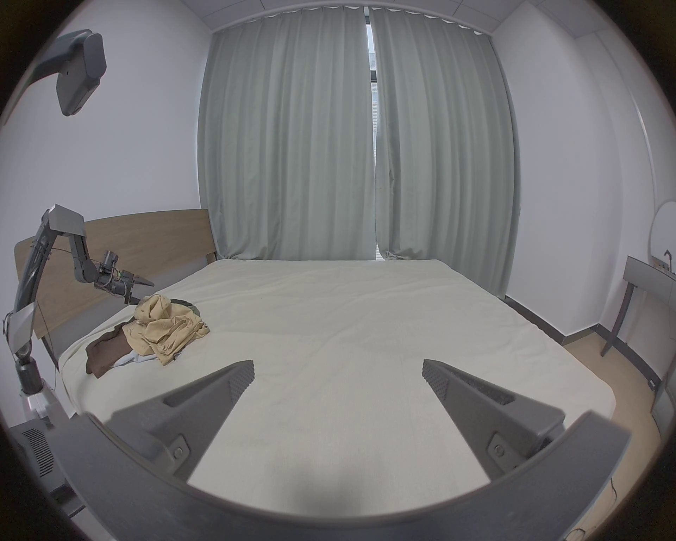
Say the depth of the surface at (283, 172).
1.30 m
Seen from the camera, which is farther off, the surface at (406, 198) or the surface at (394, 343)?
the surface at (406, 198)
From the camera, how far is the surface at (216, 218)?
1.41 m
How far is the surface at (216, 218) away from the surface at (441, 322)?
1.79 m
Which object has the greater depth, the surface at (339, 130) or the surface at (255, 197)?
the surface at (255, 197)
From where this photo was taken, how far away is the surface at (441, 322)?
0.59 m
